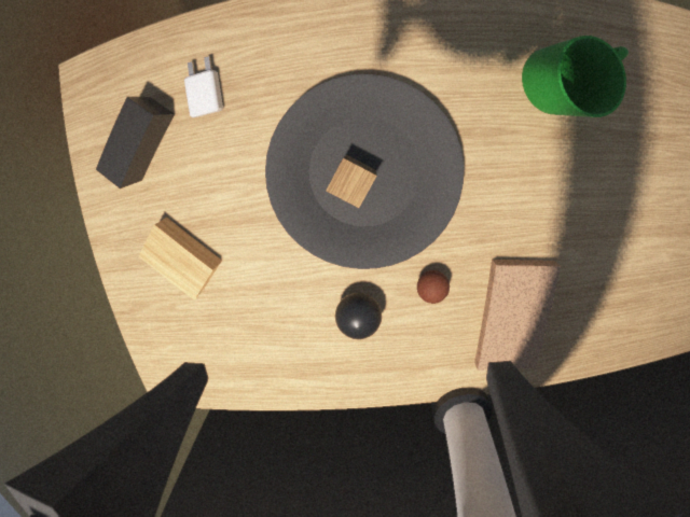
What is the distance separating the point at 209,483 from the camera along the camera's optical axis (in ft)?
1.988

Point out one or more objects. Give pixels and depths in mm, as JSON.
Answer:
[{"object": "plate", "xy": [378, 141], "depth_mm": 404}, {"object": "mug", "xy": [580, 75], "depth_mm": 351}, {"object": "block", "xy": [352, 181], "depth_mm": 384}, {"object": "plug", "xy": [203, 91], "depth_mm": 379}, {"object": "box", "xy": [516, 311], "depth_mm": 448}, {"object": "ball", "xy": [358, 316], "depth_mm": 428}]

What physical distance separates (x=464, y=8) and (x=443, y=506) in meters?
0.700

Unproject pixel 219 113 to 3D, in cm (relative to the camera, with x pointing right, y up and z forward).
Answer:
(-14.8, 16.7, 40.7)

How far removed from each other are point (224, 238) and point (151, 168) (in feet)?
0.438

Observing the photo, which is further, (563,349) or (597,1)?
(563,349)

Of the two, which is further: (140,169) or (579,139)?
(140,169)

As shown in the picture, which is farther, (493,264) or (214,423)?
(214,423)

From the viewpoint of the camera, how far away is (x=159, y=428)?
85 mm

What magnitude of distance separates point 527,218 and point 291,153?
288mm

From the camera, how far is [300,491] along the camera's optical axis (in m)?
0.581

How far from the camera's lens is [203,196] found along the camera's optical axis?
0.445m

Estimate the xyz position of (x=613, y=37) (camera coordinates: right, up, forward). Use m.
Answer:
(0.324, 0.274, 0.330)

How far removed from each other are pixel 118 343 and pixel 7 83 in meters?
1.201

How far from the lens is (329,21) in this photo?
1.187 ft

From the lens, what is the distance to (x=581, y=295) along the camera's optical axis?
0.456 metres

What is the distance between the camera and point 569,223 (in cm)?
42.2

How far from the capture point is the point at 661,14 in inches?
11.95
